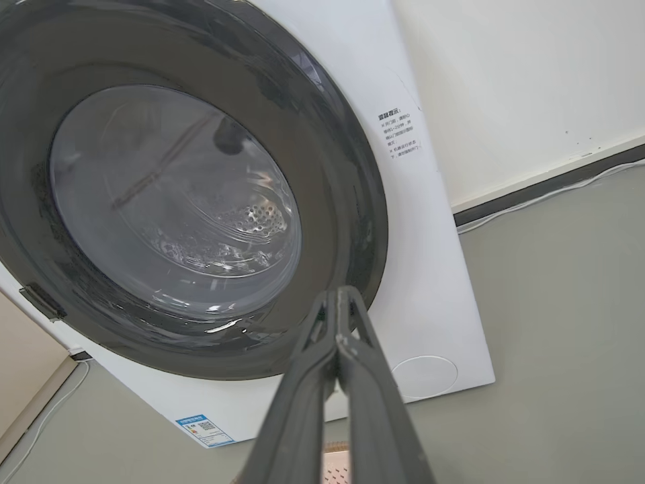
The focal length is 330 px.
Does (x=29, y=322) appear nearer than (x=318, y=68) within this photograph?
No

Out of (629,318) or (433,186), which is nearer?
(433,186)

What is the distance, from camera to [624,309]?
1.583ft

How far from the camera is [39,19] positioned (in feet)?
0.803

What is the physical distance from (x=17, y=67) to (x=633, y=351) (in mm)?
784

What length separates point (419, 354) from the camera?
0.443m

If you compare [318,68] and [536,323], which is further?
[536,323]

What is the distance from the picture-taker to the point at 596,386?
422 millimetres

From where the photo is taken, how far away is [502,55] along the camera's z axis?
621 mm

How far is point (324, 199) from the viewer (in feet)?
0.991

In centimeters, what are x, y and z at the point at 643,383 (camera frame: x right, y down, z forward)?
(42.0, 18.6, 39.7)

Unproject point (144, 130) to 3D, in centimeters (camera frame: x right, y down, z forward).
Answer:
(-18.3, -11.5, 33.9)

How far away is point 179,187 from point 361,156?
0.221m

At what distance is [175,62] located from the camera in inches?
10.33

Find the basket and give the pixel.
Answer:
[336,464]

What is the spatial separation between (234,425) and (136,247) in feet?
1.174

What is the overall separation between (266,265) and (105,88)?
23.9 centimetres

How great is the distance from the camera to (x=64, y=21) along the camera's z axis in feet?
0.806
